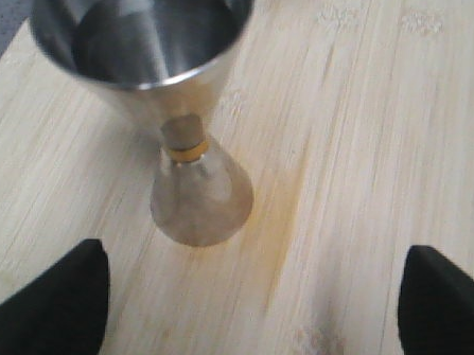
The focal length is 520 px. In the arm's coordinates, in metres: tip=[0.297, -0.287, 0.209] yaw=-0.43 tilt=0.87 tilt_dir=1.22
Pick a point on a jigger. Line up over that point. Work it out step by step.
Jigger: at (157, 57)
Going straight down, the gripper lands at: (266, 332)
Error right in the picture ≈ -0.025 m
Error up in the picture ≈ 0.050 m
Picture right, in the arm's axes = (cos(yaw), sin(yaw)) = (cos(-0.43), sin(-0.43)) = (0.909, -0.417)
Picture up, in the arm's axes = (-sin(yaw), cos(yaw)) = (0.417, 0.909)
Move = error right × picture right + error up × picture up = -0.025 × (0.909, -0.417) + 0.050 × (0.417, 0.909) = (-0.002, 0.056) m
Target = tip + move = (0.297, -0.287) + (-0.002, 0.056) = (0.295, -0.231) m
Length of the move = √((-0.002)² + 0.056²) = 0.056 m
Lined up before moving (within 0.02 m)? 0.056 ≥ 0.02, so no
